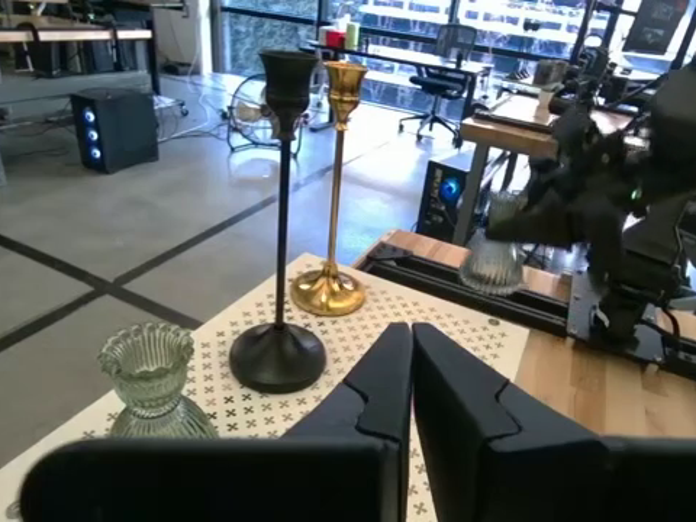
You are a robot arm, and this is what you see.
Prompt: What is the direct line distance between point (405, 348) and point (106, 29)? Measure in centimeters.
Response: 382.0 centimeters

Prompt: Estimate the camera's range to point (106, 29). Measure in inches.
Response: 125.4 inches

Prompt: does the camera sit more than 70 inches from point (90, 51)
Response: yes

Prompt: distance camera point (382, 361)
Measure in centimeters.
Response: 8.3 centimeters

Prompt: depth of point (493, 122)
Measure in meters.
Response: 1.959 meters

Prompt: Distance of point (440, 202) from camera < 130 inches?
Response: yes

